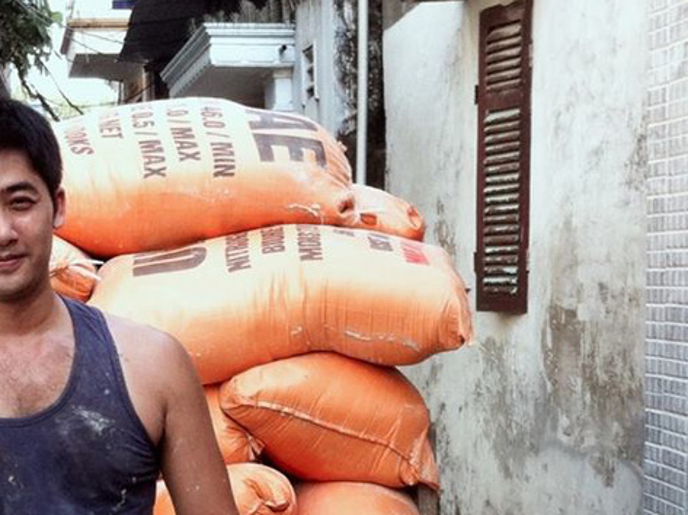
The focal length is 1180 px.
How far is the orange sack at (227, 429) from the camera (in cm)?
311.1
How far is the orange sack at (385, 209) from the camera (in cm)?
375.0
